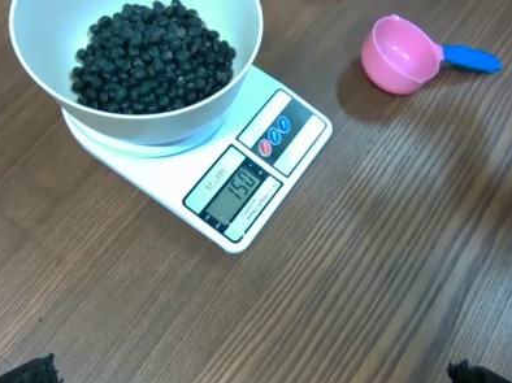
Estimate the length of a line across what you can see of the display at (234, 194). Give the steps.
True size ≈ 5.0 cm
Edge pixels: (214, 219), (252, 173)
Size in pixels = √((252 - 214)² + (219 - 173)²) = 60 px
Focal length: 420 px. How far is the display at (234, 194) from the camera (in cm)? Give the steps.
Distance from the camera = focal length × true size / size in pixels = 420 × 5.0 / 60 = 35.0 cm
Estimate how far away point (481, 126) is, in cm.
41.1
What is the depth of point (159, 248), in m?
0.338
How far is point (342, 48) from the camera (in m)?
0.422
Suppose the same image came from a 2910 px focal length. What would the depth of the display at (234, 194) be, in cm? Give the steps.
Distance from the camera = focal length × true size / size in pixels = 2910 × 5.0 / 60 = 242.5 cm
